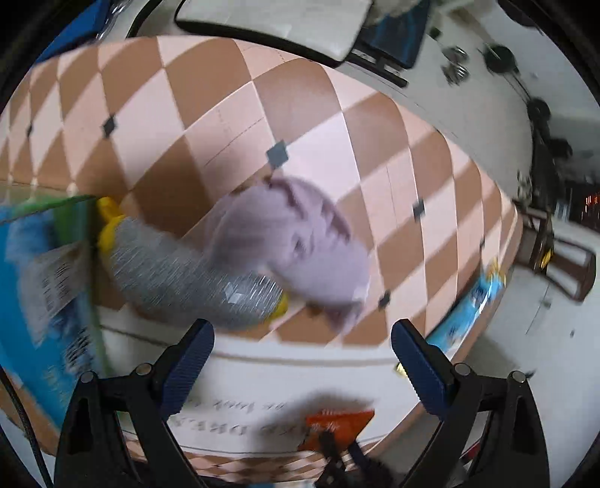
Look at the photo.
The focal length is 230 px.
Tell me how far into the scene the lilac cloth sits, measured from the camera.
10.4 centimetres
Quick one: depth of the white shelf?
no white shelf visible
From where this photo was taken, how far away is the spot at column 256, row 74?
9.7 centimetres
